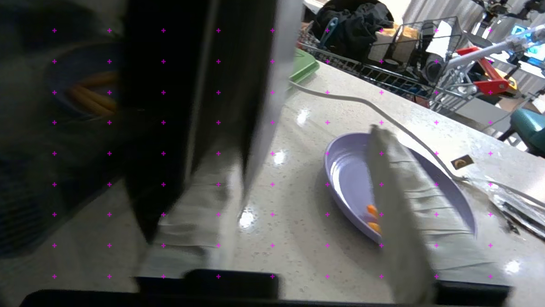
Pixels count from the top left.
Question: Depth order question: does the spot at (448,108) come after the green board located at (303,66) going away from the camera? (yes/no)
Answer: yes

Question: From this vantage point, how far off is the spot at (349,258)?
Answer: I'd estimate 11.8 inches.

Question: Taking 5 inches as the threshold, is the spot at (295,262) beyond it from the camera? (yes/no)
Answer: yes

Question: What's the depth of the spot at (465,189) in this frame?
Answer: Somewhere near 17.3 inches.

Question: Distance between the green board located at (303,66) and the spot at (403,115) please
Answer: It's about 8.4 inches.

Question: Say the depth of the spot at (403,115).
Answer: Roughly 22.0 inches.

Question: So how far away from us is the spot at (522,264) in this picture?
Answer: Maybe 14.3 inches.

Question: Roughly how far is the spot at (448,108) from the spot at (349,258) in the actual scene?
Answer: Just about 34.1 inches.

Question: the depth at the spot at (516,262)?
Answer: 14.3 inches.

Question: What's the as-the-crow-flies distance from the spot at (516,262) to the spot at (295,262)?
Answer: About 11.8 inches.

